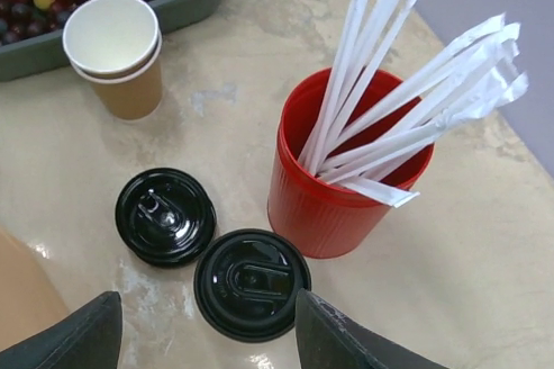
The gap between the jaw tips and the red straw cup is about 0.214 m.
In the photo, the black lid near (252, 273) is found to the right of the gripper.
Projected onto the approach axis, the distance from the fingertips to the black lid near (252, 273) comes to 0.114 m.
